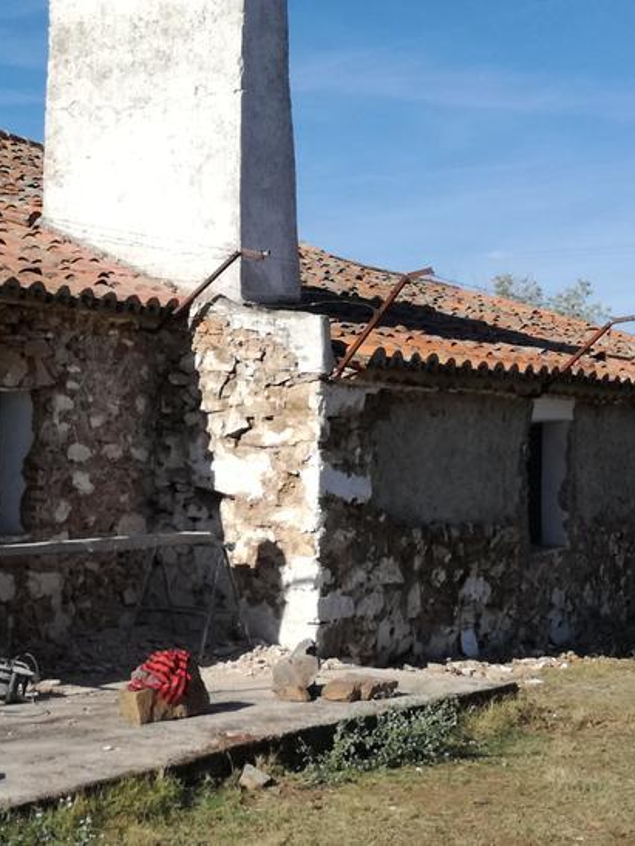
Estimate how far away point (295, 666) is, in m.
8.195
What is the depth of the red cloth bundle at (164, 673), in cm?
757.4
